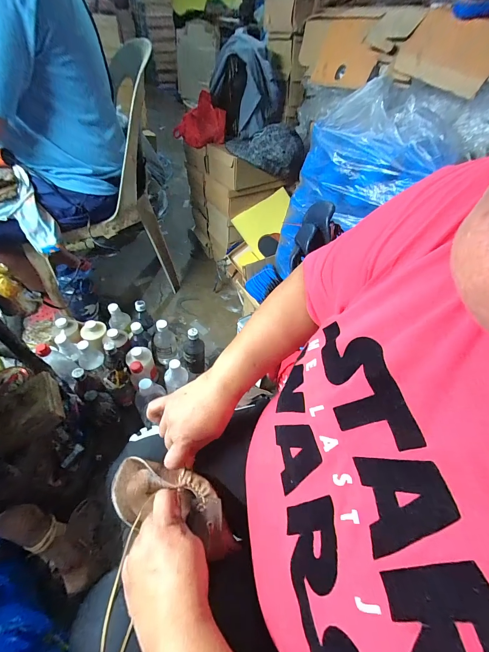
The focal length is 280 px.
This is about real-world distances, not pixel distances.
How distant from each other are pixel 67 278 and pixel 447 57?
1.04m

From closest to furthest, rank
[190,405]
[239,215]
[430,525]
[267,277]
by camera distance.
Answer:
[430,525] < [190,405] < [267,277] < [239,215]

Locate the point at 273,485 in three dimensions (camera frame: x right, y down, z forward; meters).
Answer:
(0.027, 0.147, 0.258)

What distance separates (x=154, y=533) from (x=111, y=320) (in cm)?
73.3

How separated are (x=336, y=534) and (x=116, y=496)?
11.89 inches

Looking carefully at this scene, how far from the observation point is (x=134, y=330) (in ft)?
2.74

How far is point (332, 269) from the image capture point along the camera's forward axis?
1.002ft

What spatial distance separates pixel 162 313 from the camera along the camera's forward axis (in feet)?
3.58

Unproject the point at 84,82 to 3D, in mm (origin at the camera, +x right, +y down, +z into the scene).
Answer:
(-346, -527, 594)

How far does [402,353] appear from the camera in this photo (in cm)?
19.0

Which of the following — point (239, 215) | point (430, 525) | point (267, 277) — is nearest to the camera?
point (430, 525)

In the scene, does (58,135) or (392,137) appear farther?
(58,135)

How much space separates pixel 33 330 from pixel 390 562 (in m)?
1.08

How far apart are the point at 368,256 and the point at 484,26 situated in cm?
68.0

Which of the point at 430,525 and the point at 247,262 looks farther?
the point at 247,262

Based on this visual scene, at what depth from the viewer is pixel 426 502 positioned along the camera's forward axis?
0.16 m

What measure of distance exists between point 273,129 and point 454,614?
105.6 centimetres

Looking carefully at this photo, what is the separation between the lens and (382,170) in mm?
582

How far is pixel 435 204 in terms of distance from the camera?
0.20m

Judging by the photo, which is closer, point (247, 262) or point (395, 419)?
point (395, 419)

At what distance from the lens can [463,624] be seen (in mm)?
124

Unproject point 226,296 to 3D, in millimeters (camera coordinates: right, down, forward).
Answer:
(-79, -131, 1208)

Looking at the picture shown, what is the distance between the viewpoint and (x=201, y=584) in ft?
0.85
